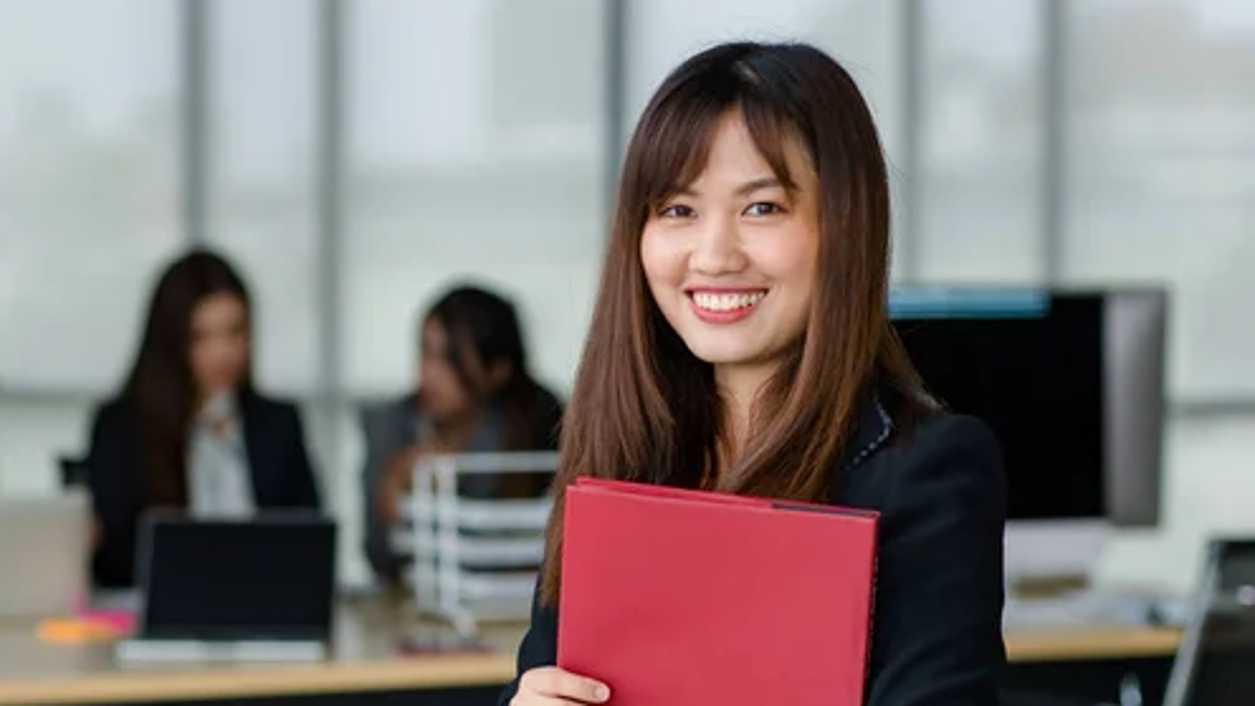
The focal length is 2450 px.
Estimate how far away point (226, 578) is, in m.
3.96
